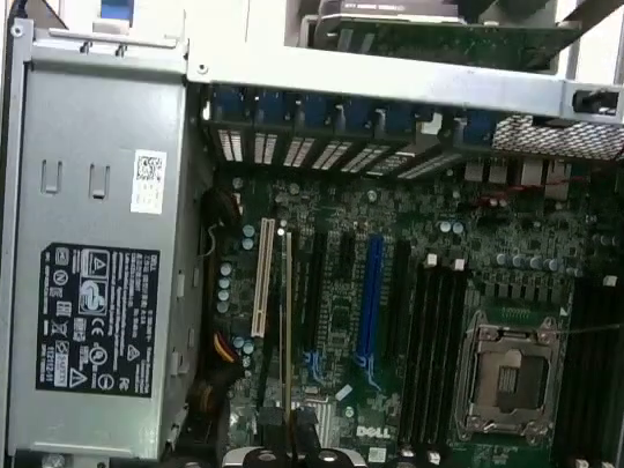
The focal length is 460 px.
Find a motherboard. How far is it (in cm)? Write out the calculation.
Location: (444, 317)
Edge pixels: (214, 296), (618, 348)
Span in pixels = sqrt((618 - 214)**2 + (348 - 296)**2) = 407 px
Real span ~ 31.9 cm
Depth = focal length * real span / span in pixels = 460 * 31.9 / 407 = 36.1 cm
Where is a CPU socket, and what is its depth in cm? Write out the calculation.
Location: (507, 363)
Edge pixels: (502, 433), (511, 327)
Span in pixels = sqrt((511 - 502)**2 + (433 - 327)**2) = 106 px
Real span ~ 8.3 cm
Depth = focal length * real span / span in pixels = 460 * 8.3 / 106 = 36.0 cm
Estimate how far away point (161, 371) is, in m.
0.200
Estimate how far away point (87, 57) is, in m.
0.185
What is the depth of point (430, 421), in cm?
35.2
